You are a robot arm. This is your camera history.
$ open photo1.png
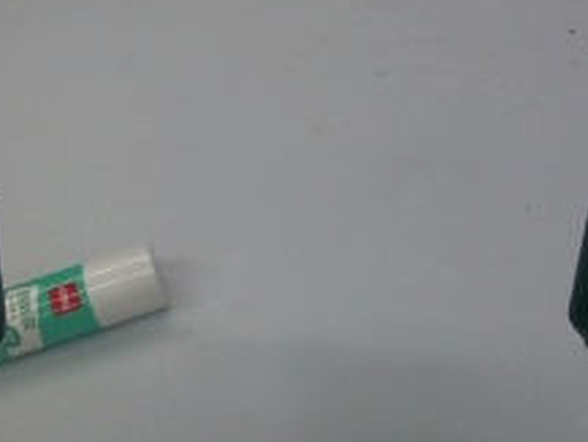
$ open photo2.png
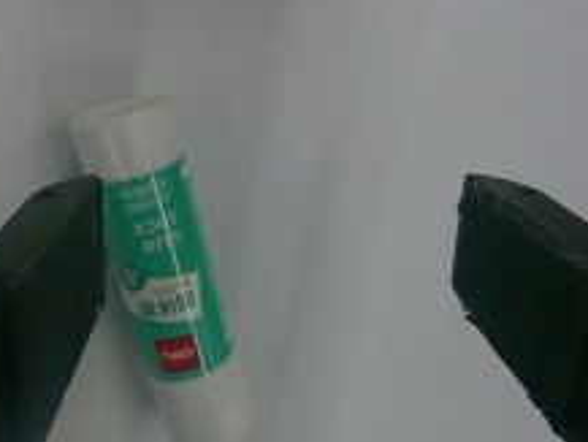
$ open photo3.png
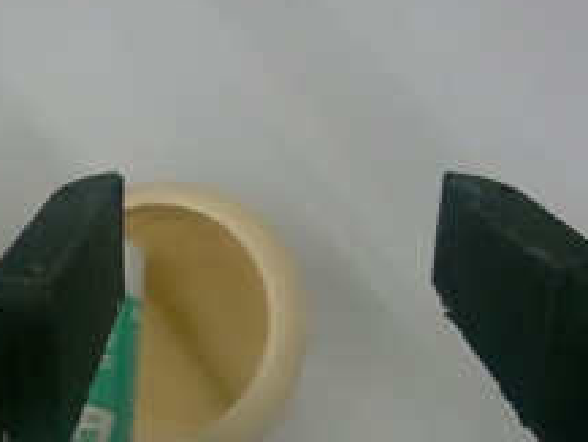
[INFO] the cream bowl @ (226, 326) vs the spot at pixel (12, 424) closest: the spot at pixel (12, 424)
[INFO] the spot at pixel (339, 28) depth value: 33.7 cm
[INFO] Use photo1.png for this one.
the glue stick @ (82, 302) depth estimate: 20.1 cm
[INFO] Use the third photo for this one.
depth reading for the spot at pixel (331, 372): 28.7 cm
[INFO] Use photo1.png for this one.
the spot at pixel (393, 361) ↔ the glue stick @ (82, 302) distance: 10.8 cm
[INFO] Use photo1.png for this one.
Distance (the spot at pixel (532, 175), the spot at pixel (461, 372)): 9.5 cm
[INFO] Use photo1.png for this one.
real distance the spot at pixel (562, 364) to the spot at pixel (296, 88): 17.2 cm
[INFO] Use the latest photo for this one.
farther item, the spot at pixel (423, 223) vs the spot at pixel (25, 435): the spot at pixel (423, 223)
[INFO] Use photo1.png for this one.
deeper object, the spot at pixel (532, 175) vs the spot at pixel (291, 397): the spot at pixel (532, 175)
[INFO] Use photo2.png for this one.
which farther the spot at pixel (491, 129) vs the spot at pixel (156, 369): the spot at pixel (491, 129)
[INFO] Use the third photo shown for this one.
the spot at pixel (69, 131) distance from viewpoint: 31.3 cm
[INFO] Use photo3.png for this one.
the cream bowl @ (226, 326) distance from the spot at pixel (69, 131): 13.8 cm
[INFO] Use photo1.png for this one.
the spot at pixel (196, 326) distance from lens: 21.6 cm
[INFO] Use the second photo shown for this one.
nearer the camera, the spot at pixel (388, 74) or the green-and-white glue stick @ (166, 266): the green-and-white glue stick @ (166, 266)
